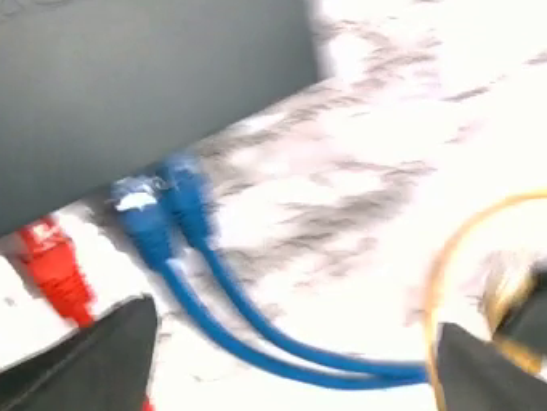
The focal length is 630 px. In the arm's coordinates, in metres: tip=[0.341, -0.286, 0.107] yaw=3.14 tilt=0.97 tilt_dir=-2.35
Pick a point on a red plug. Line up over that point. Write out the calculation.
Red plug: at (50, 259)
Spot straight below the gripper: (114, 271)
Offset right in the picture ≈ -0.027 m
Offset up in the picture ≈ 0.011 m
Picture right, in the arm's axes = (cos(yaw), sin(yaw)) = (cos(3.14), sin(3.14)) = (-1.000, 0.002)
Picture up, in the arm's axes = (-sin(yaw), cos(yaw)) = (-0.002, -1.000)
Move = offset right * picture right + offset up * picture up = -0.027 * (-1.000, 0.002) + 0.011 * (-0.002, -1.000) = (0.027, -0.011) m
New position = tip + move = (0.341, -0.286) + (0.027, -0.011) = (0.368, -0.297) m
Length of the move = sqrt(0.027^2 + (-0.011)^2) = 0.029 m
Already lined up (within 0.02 m)? 0.029 >= 0.02, so no
